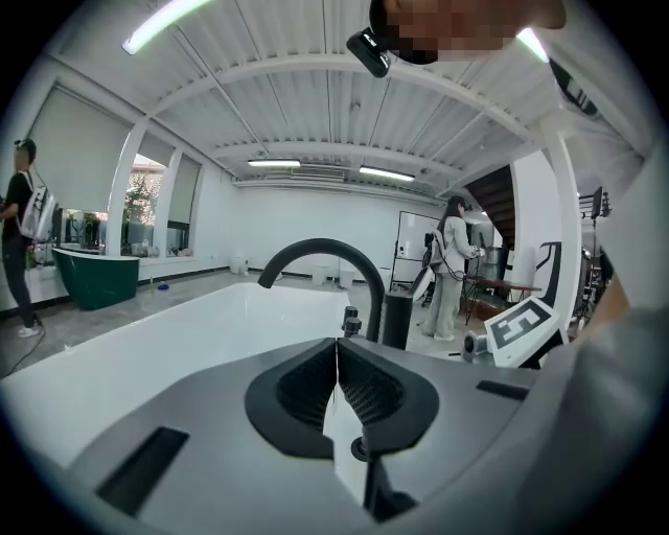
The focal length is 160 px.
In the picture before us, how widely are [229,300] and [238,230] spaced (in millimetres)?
4243

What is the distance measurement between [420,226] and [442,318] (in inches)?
76.19

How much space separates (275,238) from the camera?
427.1 cm

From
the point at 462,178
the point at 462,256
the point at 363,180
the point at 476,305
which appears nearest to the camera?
the point at 462,256

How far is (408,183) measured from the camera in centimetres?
375.7

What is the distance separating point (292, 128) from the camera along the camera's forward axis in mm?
2207

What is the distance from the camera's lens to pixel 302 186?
13.505ft

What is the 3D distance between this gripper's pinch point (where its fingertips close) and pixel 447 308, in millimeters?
1861

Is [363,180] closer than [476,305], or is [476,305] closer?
[476,305]

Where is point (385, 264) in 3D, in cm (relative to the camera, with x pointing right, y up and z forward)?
(145.0, -4.6, 432.3)

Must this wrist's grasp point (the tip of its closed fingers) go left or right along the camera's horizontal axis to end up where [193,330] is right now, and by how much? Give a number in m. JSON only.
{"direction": "left", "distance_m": 0.611}

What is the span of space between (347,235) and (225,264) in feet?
11.850

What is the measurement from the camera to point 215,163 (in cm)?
301.5

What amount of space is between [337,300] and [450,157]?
3.468 meters

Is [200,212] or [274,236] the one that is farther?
[274,236]

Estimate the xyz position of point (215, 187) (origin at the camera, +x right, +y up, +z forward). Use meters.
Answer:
(-3.007, 1.935, 3.241)

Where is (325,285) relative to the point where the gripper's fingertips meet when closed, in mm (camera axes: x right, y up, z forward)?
(-201, -477, 3551)

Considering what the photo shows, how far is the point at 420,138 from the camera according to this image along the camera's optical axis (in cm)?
206.4

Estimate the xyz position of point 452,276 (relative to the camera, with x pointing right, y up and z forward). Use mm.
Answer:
(1210, -135, 1391)

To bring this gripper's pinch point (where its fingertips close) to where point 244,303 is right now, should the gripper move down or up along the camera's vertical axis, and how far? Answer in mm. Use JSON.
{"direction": "down", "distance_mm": 217}

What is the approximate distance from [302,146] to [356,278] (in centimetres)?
345.9

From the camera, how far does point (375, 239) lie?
4265 millimetres

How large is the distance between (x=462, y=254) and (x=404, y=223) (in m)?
1.586

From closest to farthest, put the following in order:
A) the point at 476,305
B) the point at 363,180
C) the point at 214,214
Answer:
the point at 476,305, the point at 214,214, the point at 363,180

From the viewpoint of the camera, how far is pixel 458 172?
8.513ft

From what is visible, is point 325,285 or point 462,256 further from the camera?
point 325,285

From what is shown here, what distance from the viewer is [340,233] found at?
4.259 meters
